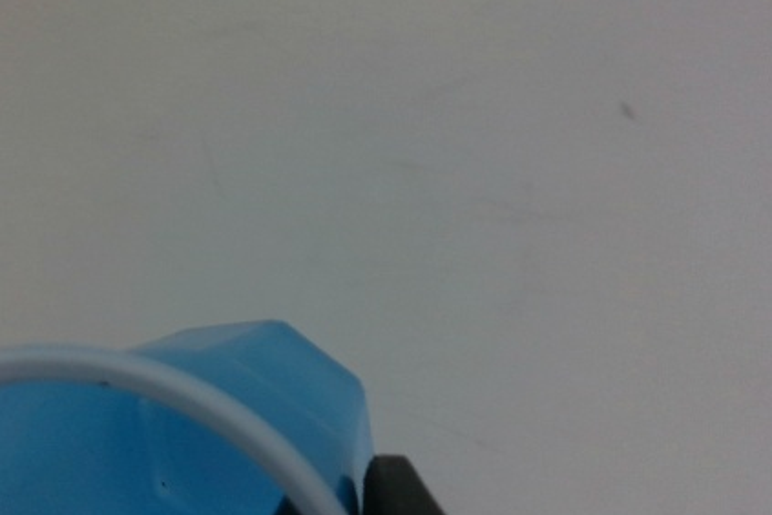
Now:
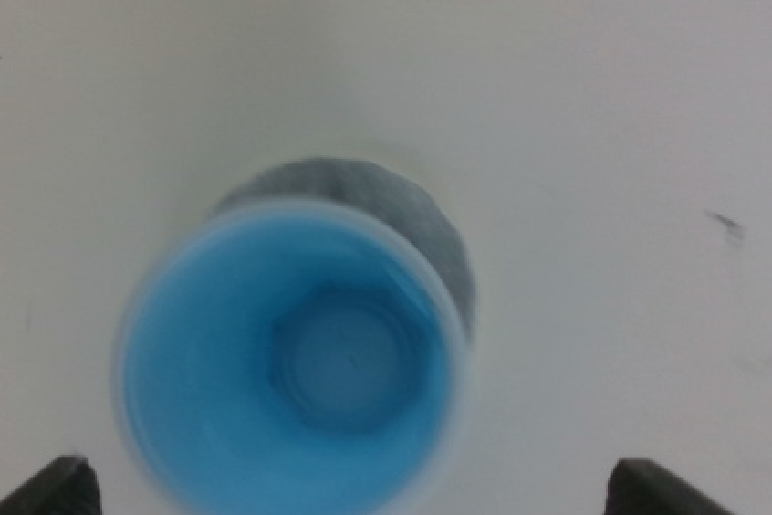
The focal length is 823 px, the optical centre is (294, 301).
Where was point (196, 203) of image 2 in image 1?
out of view
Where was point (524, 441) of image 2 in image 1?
out of view
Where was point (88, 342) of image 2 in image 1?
out of view
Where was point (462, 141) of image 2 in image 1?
out of view
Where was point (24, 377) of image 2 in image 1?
out of view
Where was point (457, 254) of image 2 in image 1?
out of view
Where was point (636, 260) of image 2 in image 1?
out of view
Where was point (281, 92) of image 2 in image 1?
out of view
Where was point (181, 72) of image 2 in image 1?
out of view
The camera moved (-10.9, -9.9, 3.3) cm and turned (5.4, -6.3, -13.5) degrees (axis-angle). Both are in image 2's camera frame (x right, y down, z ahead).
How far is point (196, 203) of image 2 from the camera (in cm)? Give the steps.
Match in image 1: out of view, so can't triangulate
Depth by eye ≈ 24.3 cm
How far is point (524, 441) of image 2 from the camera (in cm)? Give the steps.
Match in image 1: out of view, so can't triangulate
Depth by eye ≈ 22.9 cm
